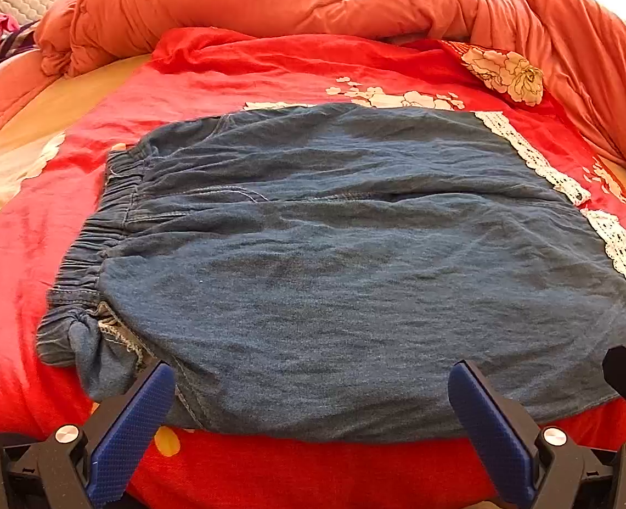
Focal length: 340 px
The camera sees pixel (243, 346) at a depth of 6in.
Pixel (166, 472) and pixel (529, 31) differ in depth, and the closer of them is pixel (166, 472).
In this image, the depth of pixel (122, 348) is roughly 5in.
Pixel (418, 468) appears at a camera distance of 5in.
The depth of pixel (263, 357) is 6in.
